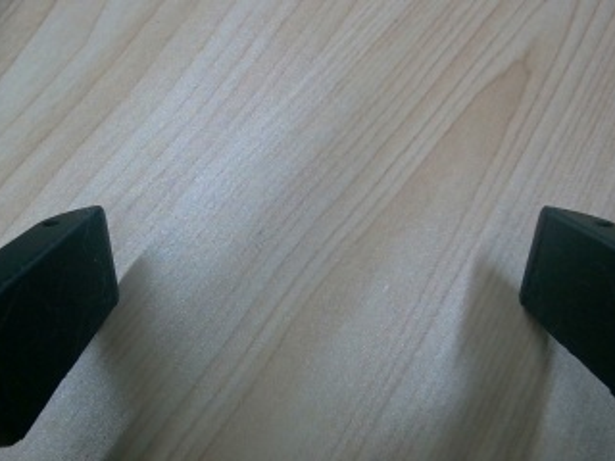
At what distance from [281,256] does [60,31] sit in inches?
3.91

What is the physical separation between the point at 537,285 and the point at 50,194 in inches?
4.47

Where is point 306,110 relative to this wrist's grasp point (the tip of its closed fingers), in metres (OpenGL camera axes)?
(-0.001, 0.029, -0.008)

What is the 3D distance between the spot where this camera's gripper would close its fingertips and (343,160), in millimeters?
17

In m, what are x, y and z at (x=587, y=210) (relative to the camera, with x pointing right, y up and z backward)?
(0.070, 0.005, -0.107)

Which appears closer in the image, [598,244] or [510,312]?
[598,244]

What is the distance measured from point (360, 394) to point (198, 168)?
67 millimetres

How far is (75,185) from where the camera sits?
10.4 centimetres

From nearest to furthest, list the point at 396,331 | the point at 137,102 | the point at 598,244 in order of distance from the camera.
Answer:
the point at 598,244 → the point at 396,331 → the point at 137,102

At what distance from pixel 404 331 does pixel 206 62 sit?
9.2 cm

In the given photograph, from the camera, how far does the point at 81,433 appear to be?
8.2cm

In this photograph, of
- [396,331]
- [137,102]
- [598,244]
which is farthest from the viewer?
[137,102]

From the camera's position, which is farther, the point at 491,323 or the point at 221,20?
the point at 221,20

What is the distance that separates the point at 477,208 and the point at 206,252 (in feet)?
0.222

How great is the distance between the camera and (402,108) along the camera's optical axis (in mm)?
117

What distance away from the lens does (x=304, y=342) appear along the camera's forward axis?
92 millimetres

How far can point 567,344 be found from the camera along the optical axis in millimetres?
77

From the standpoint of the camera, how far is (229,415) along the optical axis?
3.35 inches

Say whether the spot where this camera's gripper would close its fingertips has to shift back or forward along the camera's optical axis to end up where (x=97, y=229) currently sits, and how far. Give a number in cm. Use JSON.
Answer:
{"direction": "back", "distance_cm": 3.2}

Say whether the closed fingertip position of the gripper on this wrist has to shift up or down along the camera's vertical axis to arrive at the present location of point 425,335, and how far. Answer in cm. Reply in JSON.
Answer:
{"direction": "down", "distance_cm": 2.8}

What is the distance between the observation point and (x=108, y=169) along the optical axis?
0.106 meters

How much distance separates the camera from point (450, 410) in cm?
8.8

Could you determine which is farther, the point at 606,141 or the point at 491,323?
the point at 606,141

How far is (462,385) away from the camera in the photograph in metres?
0.090

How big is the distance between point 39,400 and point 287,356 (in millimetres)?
47

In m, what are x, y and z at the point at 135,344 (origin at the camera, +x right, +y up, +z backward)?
(-0.038, -0.025, -0.090)

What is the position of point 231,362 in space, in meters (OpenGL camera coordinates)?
(-0.016, -0.028, -0.089)
